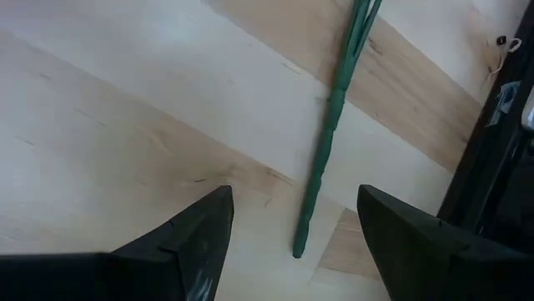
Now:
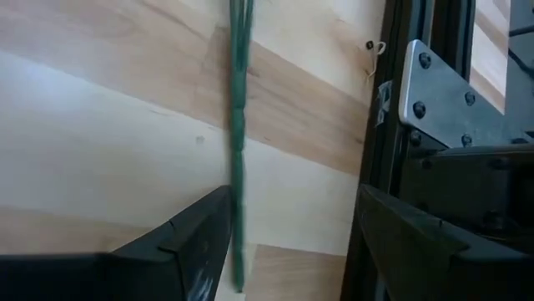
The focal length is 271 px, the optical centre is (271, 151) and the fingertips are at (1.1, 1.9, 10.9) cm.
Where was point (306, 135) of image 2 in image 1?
[412, 120]
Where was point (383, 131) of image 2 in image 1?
[495, 134]
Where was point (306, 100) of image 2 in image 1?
[420, 86]
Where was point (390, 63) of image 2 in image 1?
[522, 64]
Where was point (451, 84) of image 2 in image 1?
out of view
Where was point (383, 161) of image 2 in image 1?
[488, 164]
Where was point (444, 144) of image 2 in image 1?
out of view
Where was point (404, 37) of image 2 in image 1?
out of view
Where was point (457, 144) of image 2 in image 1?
out of view
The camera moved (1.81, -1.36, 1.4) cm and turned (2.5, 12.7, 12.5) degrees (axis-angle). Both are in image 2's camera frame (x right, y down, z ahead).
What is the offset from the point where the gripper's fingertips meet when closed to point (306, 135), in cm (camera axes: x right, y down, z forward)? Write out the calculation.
In image 1: (412, 120)
Lens distortion: small
With the camera's turn undone = (412, 120) rotated by (-2.5, -12.7, -12.5) degrees = (335, 113)
Parallax in x = 335 - 306 = 29 px
Pixels from centre = 335 - 271 = 64 px
Depth = (focal length * move right - pixels from centre * move ahead) / parallax = (271 * 1.81 - 64 * 1.4) / 29 = (490.51 - 89.6) / 29 = 400.91 / 29 = 13.8 cm
Right of the camera = (x - centre x) * depth / focal length = (306 - 271) * 13.8 / 271 = 1.8 cm
Down from the camera = (y - centre y) * depth / focal length = (135 - 151) * 13.8 / 271 = -0.8 cm
From the fingertips = (right, down, depth) - fingertips = (1.8, -0.8, 13.8) - (1.1, 1.9, 10.9) = (0.7, -2.7, 2.9) cm
Would the fingertips close on that exact spot? no
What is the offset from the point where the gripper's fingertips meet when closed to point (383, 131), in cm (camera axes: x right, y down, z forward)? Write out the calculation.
In image 1: (495, 134)
Lens distortion: small
With the camera's turn undone = (495, 134) rotated by (-2.5, -12.7, -12.5) degrees = (402, 112)
Parallax in x = 402 - 383 = 19 px
Pixels from centre = 402 - 271 = 131 px
Depth = (focal length * move right - pixels from centre * move ahead) / parallax = (271 * 1.81 - 131 * 1.4) / 19 = (490.51 - 183.4) / 19 = 307.11 / 19 = 16.2 cm
Right of the camera = (x - centre x) * depth / focal length = (383 - 271) * 16.2 / 271 = 6.7 cm
Down from the camera = (y - centre y) * depth / focal length = (131 - 151) * 16.2 / 271 = -1.2 cm
From the fingertips = (right, down, depth) - fingertips = (6.7, -1.2, 16.2) - (1.1, 1.9, 10.9) = (5.6, -3.1, 5.3) cm
Would the fingertips close on that exact spot? no
